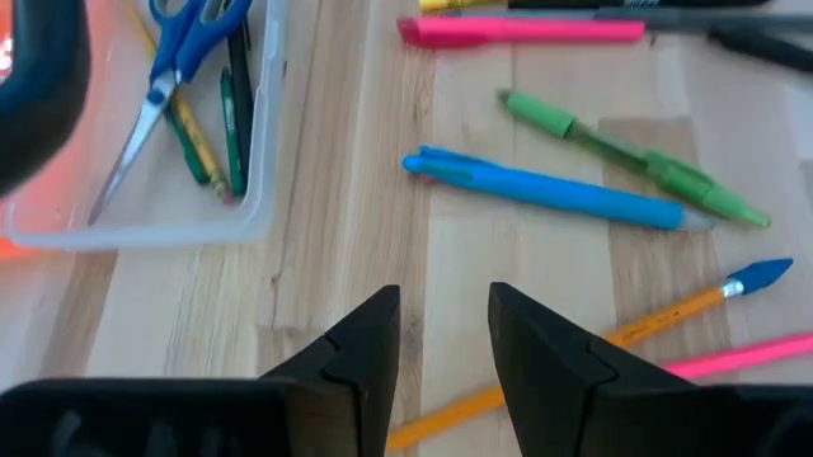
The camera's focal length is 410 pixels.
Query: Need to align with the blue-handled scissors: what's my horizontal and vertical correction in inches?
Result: Left 5.8 inches, then up 2.7 inches.
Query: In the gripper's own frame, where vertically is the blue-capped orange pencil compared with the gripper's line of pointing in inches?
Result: Down 1.6 inches.
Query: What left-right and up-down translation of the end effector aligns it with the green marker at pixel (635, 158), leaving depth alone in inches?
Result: Right 4.0 inches, then up 0.9 inches.
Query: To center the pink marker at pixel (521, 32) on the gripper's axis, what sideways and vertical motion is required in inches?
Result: Right 2.1 inches, then up 3.3 inches.
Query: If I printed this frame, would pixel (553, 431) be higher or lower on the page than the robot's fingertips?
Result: Lower.
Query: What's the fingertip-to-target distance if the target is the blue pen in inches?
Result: Approximately 4.4 inches.
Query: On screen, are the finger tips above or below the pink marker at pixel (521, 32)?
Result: Below.
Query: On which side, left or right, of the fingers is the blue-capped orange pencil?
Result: Right.
